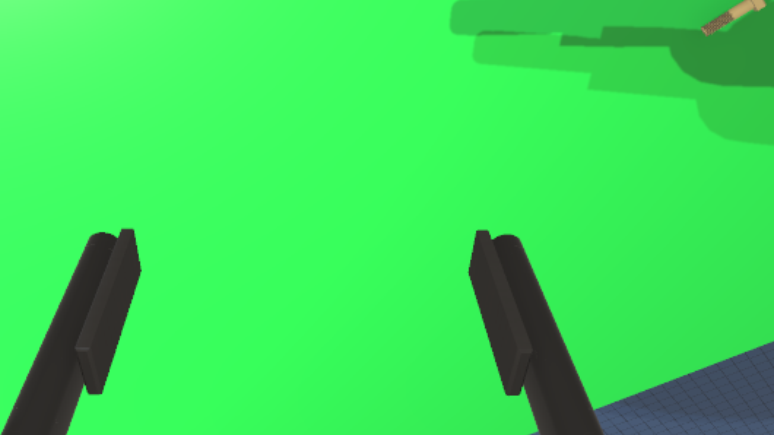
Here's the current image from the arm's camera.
Robot, how far forward along the tool axis is pixel <303, 353> from your fingertips? Reply in plain English. Answer: Around 12.6 centimetres to go.
Could you estimate how far the bolt is from the fingertips of the gripper? Reply in plain English. Answer: Something like 17.9 centimetres.
Relative to my fingertips, how far to the side is pixel <303, 353>? Reply in plain English. Answer: 0.3 centimetres left, approximately.
Horizontally speaking, is pixel <673, 324> right of the tool tip? Answer: Yes
How far in front of the tool tip does pixel <673, 324> sit along the gripper's axis, ignoring sideways offset? Reply in plain English. Answer: About 11.7 centimetres.
